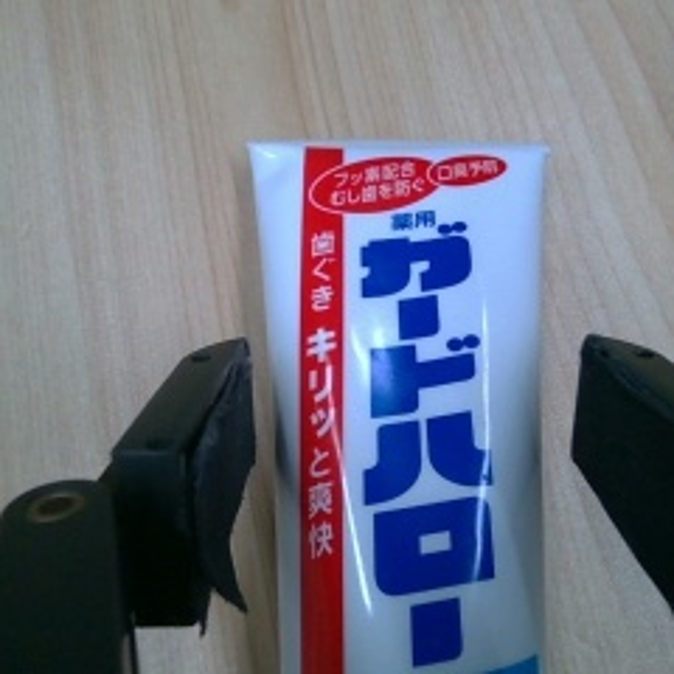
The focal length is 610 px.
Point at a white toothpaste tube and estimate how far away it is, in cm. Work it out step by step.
Location: (417, 422)
Endpoints: (276, 407), (537, 407)
Apparent size = 537 - 276 = 261 px
True size: about 4.3 cm
Depth = focal length * true size / apparent size = 610 * 4.3 / 261 = 10.0 cm
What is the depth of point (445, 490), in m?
0.092
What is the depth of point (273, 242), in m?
0.113
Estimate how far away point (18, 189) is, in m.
0.130
